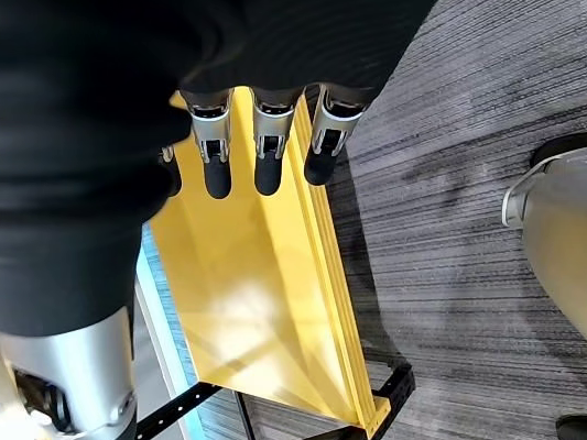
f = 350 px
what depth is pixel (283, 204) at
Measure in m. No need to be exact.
0.49 meters
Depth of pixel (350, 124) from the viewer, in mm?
134 millimeters
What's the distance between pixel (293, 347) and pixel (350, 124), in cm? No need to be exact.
48 centimeters
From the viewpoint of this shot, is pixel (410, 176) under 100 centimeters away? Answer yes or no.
yes
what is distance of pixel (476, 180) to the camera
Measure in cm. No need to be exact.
53 centimeters
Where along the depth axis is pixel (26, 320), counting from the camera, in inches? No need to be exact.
2 inches
